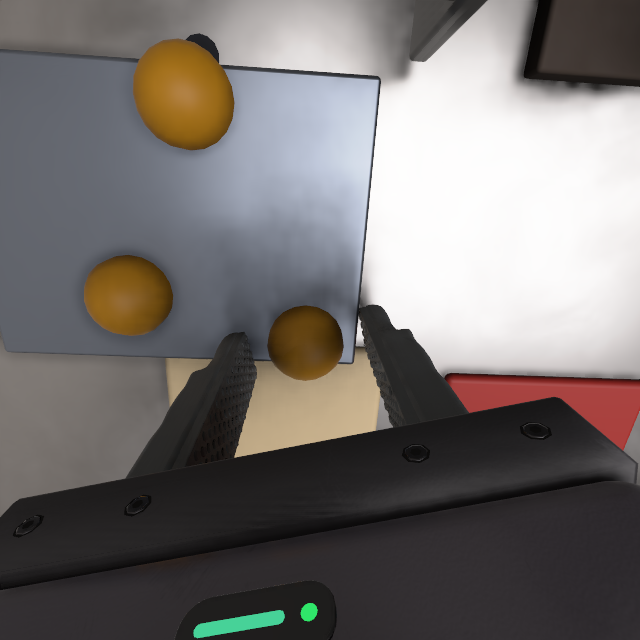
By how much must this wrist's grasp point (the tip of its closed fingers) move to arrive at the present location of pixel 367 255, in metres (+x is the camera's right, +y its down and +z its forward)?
(0.031, -0.043, 0.008)

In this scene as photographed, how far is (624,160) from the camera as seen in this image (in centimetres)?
18.0

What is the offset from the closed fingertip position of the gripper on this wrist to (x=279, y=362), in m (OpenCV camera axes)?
(-0.012, 0.009, -0.014)

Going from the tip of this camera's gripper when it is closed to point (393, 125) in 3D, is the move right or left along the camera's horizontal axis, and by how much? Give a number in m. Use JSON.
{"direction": "right", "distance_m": 0.040}

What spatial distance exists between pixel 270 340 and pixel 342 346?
3.4 centimetres

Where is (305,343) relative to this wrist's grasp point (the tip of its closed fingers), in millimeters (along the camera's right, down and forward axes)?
(0, 0, -22)

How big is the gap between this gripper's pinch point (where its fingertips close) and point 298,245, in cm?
4.7

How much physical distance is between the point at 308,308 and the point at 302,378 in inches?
1.27

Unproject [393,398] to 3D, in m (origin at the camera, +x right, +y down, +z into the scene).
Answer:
(0.021, 0.023, 0.109)

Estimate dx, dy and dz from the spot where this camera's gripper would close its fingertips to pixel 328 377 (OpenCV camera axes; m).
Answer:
(0.011, 0.021, 0.023)

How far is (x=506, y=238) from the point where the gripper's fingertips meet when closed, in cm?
11.4

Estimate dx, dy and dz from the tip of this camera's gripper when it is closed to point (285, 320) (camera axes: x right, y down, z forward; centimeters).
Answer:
(-0.9, -1.0, -1.5)

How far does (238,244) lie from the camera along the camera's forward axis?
6.59 inches

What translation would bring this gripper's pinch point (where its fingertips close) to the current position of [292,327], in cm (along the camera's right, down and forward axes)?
(-0.6, -0.7, -1.9)

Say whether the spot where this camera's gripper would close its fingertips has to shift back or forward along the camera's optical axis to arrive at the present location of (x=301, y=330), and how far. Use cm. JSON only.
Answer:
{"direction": "back", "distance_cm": 2.0}

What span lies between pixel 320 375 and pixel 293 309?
0.108 feet

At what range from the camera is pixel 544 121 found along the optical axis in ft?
0.569

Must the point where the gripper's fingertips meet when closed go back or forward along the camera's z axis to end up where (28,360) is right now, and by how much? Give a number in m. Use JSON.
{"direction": "forward", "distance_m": 0.023}

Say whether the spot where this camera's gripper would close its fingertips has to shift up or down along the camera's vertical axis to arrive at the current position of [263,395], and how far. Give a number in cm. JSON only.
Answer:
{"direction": "down", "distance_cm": 3.1}

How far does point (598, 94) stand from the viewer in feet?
0.559
